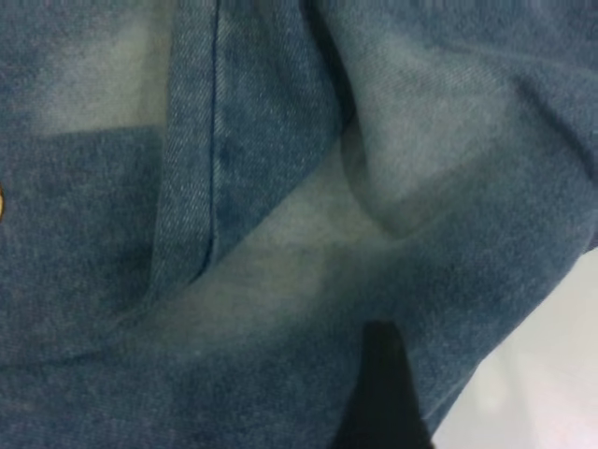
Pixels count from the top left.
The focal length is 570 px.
Q1. Any idea how far the surface at [555, 345] is from the surface at [548, 412]?
A1. The segment joining the surface at [555, 345] and the surface at [548, 412] has a length of 23 mm.

Q2. i need the depth for the surface at [487, 383]
A2. The picture puts the surface at [487, 383] at a depth of 199 mm.

Q3. Any idea how far the surface at [584, 380] is from the surface at [487, 383]?
A3. The straight-line distance between the surface at [584, 380] and the surface at [487, 383] is 35 mm.

Q4. Guess how far the surface at [510, 381] is from the lens.
A4. The z-distance from the camera to the surface at [510, 381] is 200 mm.

Q5. Depth of the surface at [548, 412] from the viewer?
A5. From the lens, the surface at [548, 412] is about 199 mm away.

Q6. Is the surface at [562, 394] nearer than 500 mm to the camera or not? Answer yes or no.
A6. Yes

Q7. Give me the range from the camera to the surface at [584, 380].
A7. From the viewpoint of this photo, the surface at [584, 380] is 203 mm away.

